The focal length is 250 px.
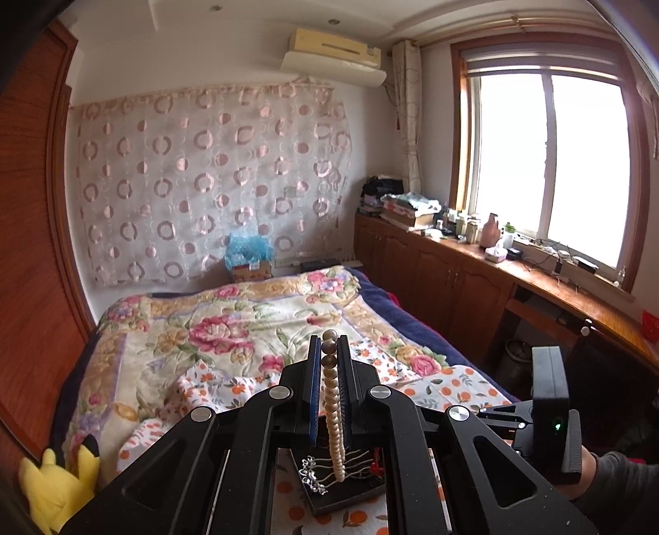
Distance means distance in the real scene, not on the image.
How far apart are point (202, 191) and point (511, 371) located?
7.969ft

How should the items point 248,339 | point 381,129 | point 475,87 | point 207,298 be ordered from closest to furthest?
point 248,339 < point 207,298 < point 475,87 < point 381,129

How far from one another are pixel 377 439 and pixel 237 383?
2.364 ft

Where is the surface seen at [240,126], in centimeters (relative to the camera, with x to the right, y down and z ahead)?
(-64.8, -112.2, 152.1)

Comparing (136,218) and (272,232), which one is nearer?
(136,218)

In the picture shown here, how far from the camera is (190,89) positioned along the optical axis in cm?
122.6

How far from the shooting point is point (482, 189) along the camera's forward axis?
1.628 meters

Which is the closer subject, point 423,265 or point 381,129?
point 423,265

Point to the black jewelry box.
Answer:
(350, 494)

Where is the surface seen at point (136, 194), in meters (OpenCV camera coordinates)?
(-1.386, -0.615, 1.353)

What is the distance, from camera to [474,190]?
168.4 cm

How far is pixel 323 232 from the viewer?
213.7 centimetres

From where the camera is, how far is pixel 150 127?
120.7 centimetres

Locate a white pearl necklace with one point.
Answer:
[333,416]

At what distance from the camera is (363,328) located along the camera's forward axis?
3.483 feet

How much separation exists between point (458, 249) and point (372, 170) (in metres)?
1.172

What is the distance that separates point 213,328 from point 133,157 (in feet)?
4.629

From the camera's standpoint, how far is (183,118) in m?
1.302

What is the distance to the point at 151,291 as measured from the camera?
166.4 centimetres
